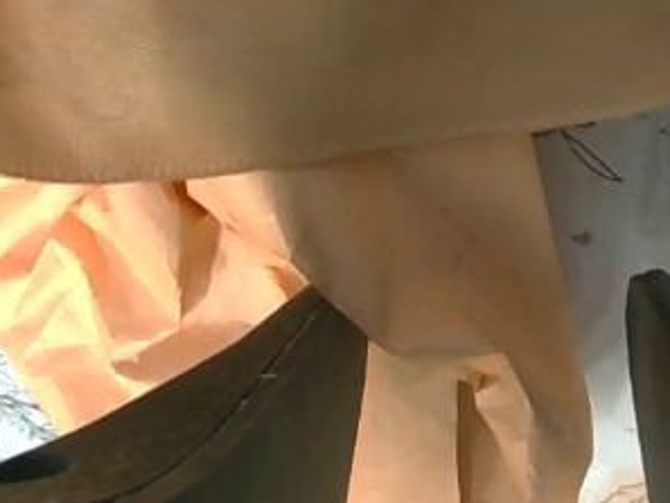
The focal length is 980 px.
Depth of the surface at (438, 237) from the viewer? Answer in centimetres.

13.0 centimetres

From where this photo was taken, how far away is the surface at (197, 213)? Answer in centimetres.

13.8 centimetres

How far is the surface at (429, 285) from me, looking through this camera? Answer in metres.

0.132 metres

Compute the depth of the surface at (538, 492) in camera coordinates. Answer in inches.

5.8 inches

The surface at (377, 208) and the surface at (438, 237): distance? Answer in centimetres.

1.0 centimetres

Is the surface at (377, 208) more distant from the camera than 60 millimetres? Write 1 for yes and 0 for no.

1

